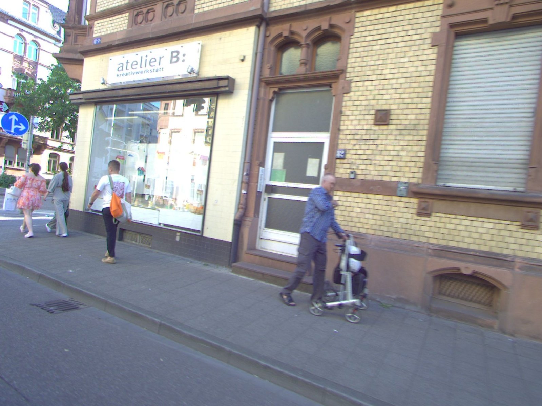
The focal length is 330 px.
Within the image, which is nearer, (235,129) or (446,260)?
(446,260)

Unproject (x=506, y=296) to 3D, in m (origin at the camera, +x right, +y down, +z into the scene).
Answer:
(3.00, 1.15, 4.21)

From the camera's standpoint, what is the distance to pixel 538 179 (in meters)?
4.17

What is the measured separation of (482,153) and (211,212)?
182 inches

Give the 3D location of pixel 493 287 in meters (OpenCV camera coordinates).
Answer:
(2.99, 1.10, 4.47)

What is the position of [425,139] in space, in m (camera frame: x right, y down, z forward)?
(2.23, -0.88, 4.86)

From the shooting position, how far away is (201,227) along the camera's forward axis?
22.0ft

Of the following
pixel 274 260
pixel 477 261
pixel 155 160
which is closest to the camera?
pixel 477 261

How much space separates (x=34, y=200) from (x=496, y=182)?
913cm

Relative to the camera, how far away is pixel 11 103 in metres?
32.2

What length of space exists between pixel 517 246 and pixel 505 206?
518 millimetres

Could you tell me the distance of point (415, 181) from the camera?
4885 mm

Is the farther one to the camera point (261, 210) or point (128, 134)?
point (128, 134)

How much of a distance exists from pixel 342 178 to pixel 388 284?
1715 millimetres

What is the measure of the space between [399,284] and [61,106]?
3345cm

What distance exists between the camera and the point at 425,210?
478 cm

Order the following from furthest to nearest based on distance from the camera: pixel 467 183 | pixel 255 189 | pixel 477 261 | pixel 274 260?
pixel 255 189, pixel 274 260, pixel 467 183, pixel 477 261

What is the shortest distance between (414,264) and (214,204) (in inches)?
146

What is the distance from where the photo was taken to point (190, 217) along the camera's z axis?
685cm

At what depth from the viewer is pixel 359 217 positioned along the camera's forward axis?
527 centimetres

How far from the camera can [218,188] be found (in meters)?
6.49

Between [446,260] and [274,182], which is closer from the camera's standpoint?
[446,260]

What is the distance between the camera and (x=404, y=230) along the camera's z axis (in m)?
4.93
